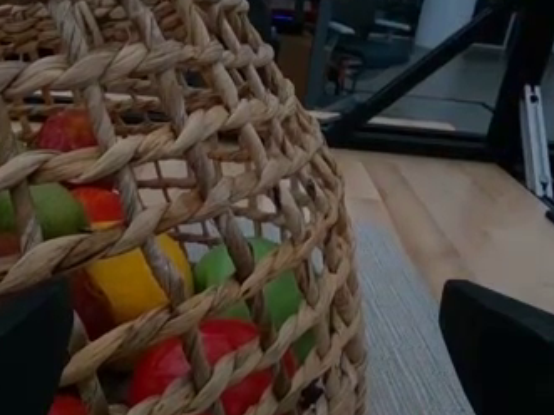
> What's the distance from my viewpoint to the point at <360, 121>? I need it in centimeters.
Close to 78.0 centimeters.
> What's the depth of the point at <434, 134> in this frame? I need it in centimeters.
Looks like 81.5 centimeters.
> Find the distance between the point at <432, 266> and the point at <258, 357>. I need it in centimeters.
It comes to 34.9 centimeters.
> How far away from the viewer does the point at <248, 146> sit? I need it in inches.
It's roughly 7.0 inches from the lens.
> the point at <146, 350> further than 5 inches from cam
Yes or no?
yes
